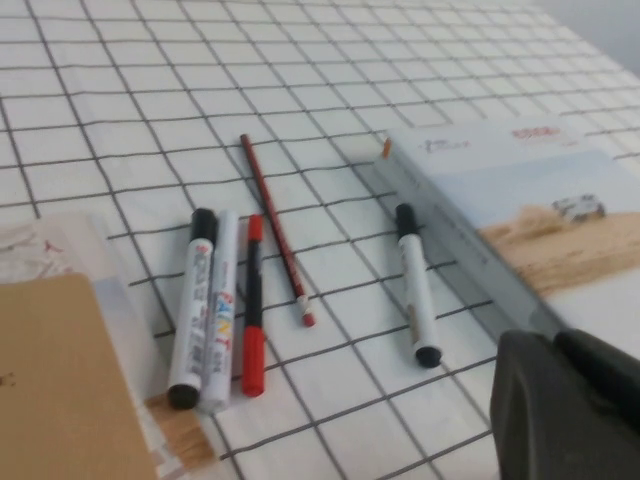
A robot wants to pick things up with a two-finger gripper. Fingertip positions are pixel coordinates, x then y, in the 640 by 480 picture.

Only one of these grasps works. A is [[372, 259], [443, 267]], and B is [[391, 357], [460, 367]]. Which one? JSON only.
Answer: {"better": "A", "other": "off_balance"}

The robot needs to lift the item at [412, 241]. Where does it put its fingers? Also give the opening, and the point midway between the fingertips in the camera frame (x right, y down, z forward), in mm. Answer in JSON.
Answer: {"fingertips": [[385, 276], [437, 285]], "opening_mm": 37, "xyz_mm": [66, 22, 407]}

